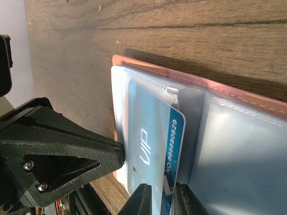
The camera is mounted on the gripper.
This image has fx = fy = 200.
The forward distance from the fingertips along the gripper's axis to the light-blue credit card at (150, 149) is 1.8 cm.
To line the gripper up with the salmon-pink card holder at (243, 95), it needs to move 3.1 cm right.
